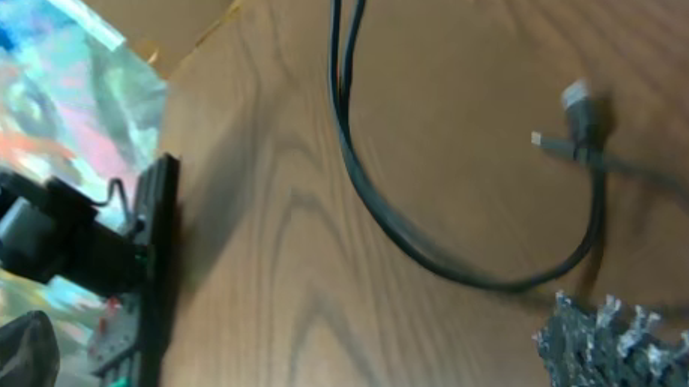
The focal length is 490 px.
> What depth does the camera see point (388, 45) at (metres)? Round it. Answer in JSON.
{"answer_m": 0.47}
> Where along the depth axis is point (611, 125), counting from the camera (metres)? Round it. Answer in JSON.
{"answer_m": 0.28}
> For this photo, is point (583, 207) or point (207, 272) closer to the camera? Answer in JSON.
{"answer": "point (583, 207)"}
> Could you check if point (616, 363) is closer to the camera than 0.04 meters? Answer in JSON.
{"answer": false}
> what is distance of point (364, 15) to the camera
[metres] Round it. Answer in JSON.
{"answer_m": 0.54}
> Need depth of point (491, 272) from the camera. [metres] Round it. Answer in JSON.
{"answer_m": 0.27}
